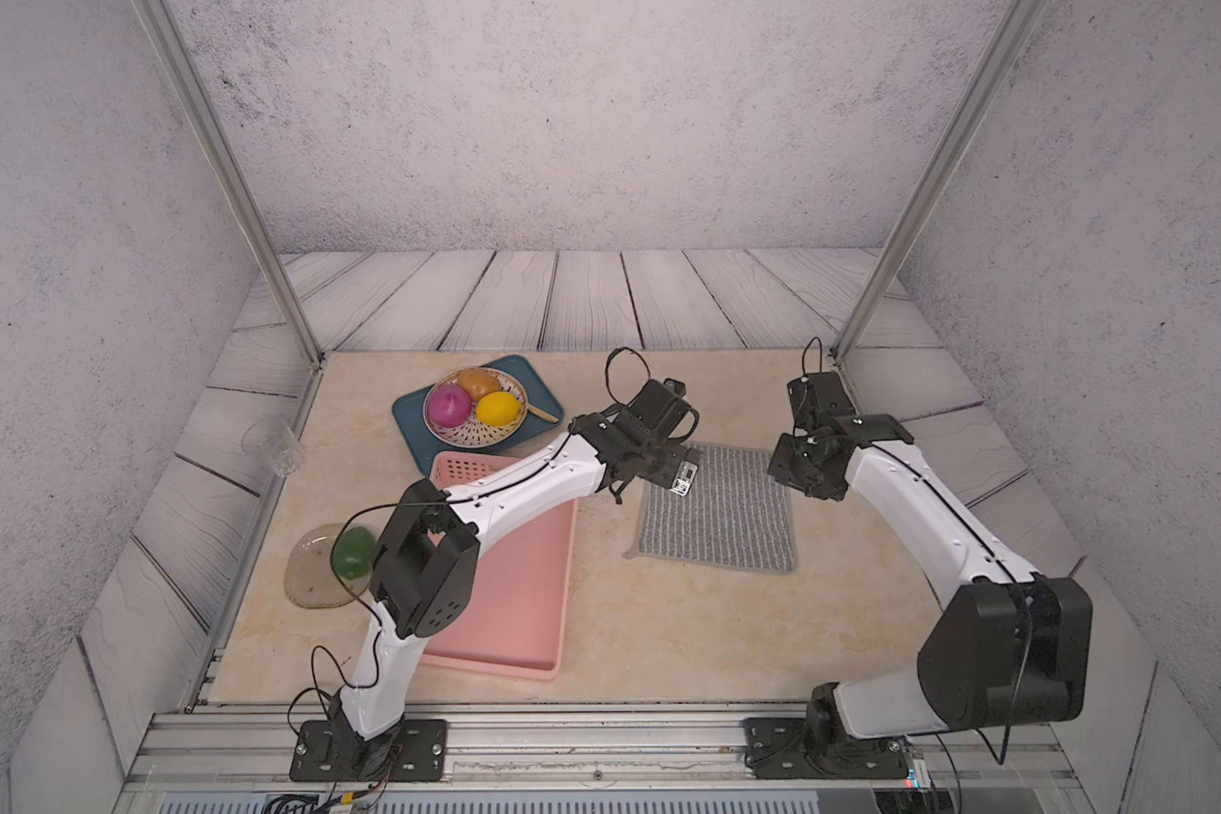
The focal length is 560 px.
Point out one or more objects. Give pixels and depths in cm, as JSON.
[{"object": "purple toy fruit", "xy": [448, 405], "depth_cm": 105.7}, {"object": "brown toy fruit", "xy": [479, 383], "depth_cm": 111.0}, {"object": "aluminium base rail", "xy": [429, 746], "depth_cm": 74.5}, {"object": "clear plastic cup", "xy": [273, 440], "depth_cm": 104.8}, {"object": "yellow toy lemon", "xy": [500, 408], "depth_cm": 108.0}, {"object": "teal rectangular tray", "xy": [536, 393], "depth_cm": 115.4}]
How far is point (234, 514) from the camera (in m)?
0.972
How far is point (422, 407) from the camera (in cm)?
108.9
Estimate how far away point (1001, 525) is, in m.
0.846
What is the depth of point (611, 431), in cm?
64.7
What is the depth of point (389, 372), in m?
1.220
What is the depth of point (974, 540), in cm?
47.3
